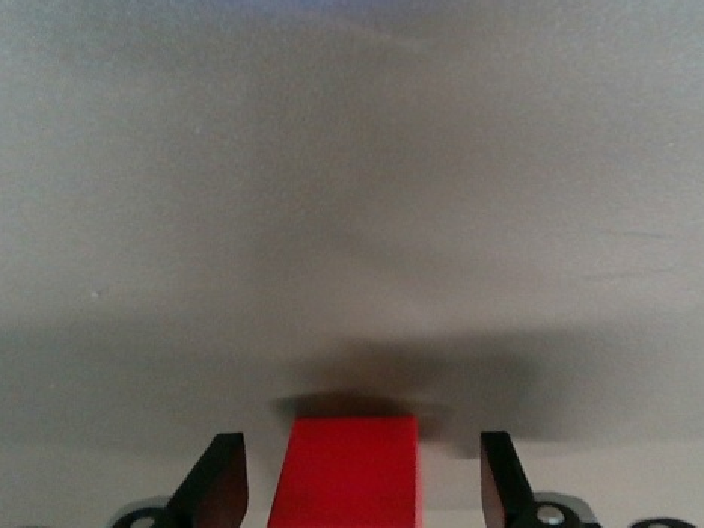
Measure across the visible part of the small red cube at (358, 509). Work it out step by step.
True size ≈ 3.5 cm
Opposite edges: (272, 509), (419, 509)
Apparent size = 419 − 272 = 147 px
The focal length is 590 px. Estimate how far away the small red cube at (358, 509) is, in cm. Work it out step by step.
Distance = focal length × true size ÷ apparent size = 590 × 3.5 ÷ 147 = 14.0 cm
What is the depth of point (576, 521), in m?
0.110
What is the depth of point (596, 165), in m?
0.124
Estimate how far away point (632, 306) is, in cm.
14.1
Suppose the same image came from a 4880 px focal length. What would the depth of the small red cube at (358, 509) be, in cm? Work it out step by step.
Distance = focal length × true size ÷ apparent size = 4880 × 3.5 ÷ 147 = 116.2 cm
